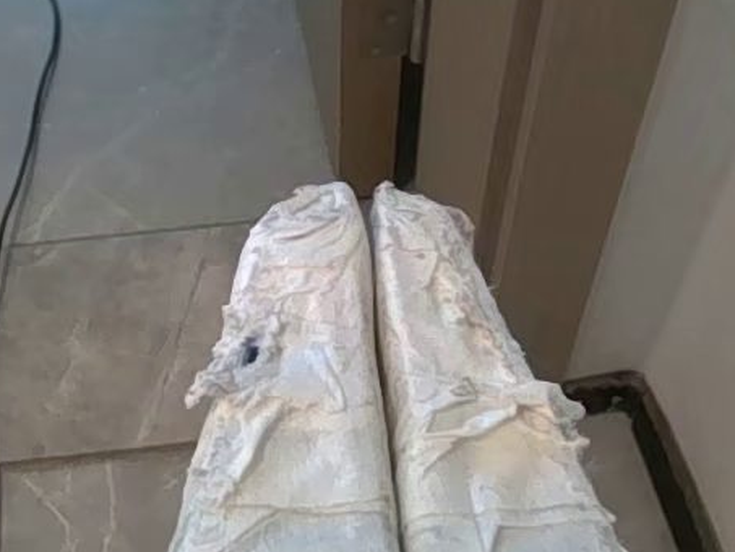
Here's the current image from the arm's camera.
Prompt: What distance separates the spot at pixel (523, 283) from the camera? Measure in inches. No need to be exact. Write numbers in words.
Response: thirty-one inches

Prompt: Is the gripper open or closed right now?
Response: Closed, or very nearly so

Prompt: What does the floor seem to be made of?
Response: The floor seems to be made of grey stone-look tiles with pale veins.

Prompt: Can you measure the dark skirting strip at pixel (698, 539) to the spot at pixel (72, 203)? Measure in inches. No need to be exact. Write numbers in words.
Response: twenty-six inches

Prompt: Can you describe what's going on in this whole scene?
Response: Two gripper fingers wrapped in rough, wrinkled white material reach in from the bottom, over a grey tiled floor. Ahead of them are brown, wood-like panels that look like a door and its frame, with a pale wall to the right. A dark cable runs along the left side, and there is dark edging near the floor at the lower right.

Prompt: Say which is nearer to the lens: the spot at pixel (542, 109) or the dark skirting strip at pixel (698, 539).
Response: the spot at pixel (542, 109)

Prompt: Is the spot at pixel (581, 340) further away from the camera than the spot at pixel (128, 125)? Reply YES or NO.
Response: NO

